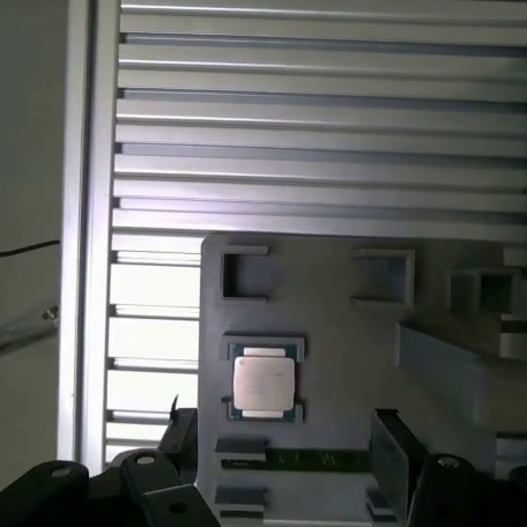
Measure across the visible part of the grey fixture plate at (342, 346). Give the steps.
Actual size ~ 20.9 cm
Edges: (344, 523), (352, 239)
Size in the image = sqrt((352 - 344)**2 + (523 - 239)**2) = 284 px
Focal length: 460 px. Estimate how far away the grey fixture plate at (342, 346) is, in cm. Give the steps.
Depth = focal length * actual size / size in the image = 460 * 20.9 / 284 = 33.9 cm
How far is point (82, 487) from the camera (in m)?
0.10
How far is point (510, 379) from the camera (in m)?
0.19
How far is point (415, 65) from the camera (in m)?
0.33
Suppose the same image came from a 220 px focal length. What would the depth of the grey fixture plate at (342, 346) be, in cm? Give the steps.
Depth = focal length * actual size / size in the image = 220 * 20.9 / 284 = 16.2 cm
